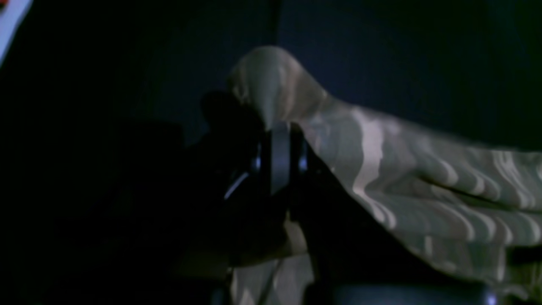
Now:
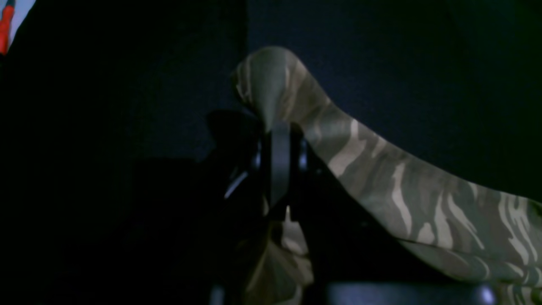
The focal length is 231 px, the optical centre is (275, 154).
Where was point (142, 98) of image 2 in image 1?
[180, 16]
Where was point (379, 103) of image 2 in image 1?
[400, 47]
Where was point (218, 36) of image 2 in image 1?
out of view
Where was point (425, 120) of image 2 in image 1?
[439, 67]
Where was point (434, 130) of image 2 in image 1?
[446, 77]
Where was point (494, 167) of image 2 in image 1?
[493, 115]
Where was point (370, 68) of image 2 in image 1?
[396, 13]
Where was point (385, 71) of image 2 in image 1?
[409, 17]
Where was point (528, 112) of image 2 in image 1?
[532, 72]
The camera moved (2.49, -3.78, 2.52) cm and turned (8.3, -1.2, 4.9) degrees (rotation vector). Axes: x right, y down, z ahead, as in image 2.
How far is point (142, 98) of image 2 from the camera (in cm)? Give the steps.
Match in image 1: (180, 16)
Lens distortion: small
With the camera's turn undone = (180, 16) rotated by (-8.3, 1.2, -4.9) degrees = (183, 66)
Disparity in x = 183 − 142 = 41 px
Pixels from centre = 183 − 275 = -92 px
Depth = (focal length × move right − pixels from centre × move ahead) / disparity = (231 × 2.49 − (-92) × 2.52) / 41 = (575.19 − (-231.84)) / 41 = 807.03 / 41 = 19.7 cm
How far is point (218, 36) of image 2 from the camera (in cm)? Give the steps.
Match in image 1: out of view, so can't triangulate
Depth ≈ 23.2 cm
